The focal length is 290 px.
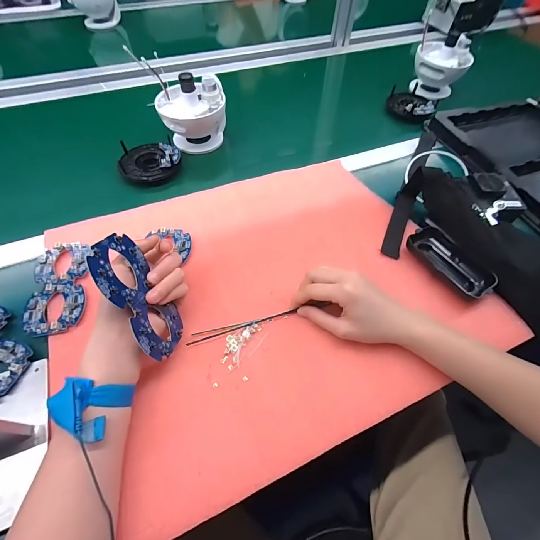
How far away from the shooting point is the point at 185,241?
1.329ft

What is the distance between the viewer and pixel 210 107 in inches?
20.15

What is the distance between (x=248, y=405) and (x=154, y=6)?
1302mm

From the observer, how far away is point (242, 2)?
3.679 ft

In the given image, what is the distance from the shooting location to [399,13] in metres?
1.289

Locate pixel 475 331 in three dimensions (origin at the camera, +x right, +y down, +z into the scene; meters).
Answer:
(0.252, 0.075, 0.361)

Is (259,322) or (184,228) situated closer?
(259,322)

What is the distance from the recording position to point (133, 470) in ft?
0.856

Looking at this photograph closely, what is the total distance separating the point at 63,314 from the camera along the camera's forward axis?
34.0 centimetres

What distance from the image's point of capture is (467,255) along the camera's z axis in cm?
39.2

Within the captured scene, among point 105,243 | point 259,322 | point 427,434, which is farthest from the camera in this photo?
point 427,434

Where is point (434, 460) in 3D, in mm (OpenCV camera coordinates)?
(271, 315, 485)

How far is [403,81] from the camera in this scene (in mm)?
879

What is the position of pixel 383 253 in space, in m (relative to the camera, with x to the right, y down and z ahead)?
(0.159, -0.022, 0.411)

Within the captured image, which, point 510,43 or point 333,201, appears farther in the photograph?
point 510,43

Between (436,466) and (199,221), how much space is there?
54.4 cm

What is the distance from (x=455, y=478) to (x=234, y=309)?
0.459m

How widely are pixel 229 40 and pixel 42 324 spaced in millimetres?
1593

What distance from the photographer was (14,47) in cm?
97.6

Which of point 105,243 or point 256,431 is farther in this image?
point 256,431

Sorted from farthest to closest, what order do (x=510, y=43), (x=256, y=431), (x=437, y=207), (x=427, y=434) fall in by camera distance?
1. (x=510, y=43)
2. (x=427, y=434)
3. (x=437, y=207)
4. (x=256, y=431)

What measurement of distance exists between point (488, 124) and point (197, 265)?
685mm

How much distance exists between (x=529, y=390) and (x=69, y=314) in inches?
19.05
